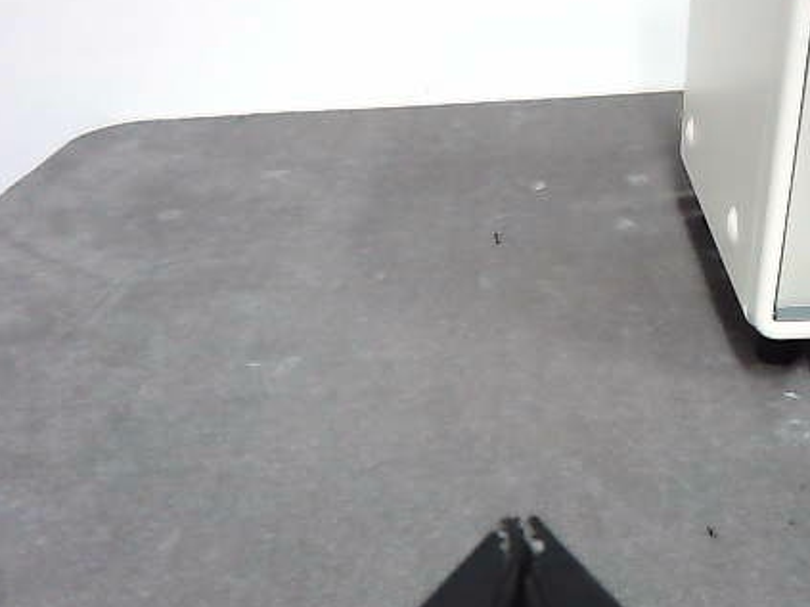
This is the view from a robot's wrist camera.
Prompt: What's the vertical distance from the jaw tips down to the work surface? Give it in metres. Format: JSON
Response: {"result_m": 0.121}

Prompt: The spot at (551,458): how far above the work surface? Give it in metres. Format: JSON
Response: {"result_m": 0.000}

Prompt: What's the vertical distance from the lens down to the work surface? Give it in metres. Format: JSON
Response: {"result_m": 0.214}

